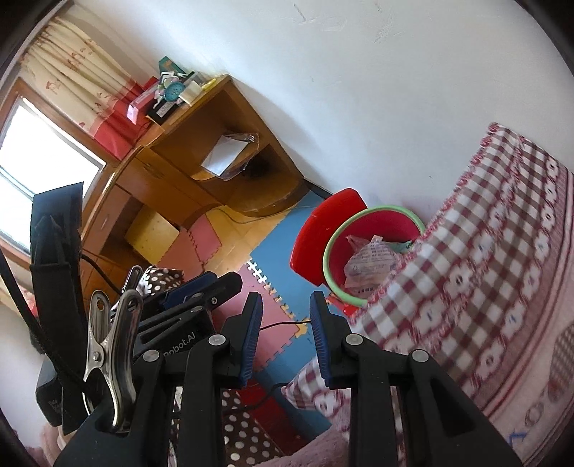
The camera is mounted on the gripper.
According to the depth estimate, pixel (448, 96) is 20.1 centimeters from the camera.
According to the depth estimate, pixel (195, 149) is 108.4 centimeters from the camera.
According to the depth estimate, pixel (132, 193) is 127.5 centimeters from the camera.
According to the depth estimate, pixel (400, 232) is 52.7 centimeters from the camera.
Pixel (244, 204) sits 134.4 centimeters from the camera.
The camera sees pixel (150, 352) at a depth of 6.7 centimeters.
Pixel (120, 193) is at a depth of 121.2 centimeters.
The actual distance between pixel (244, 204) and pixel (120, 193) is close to 93.7 centimeters.
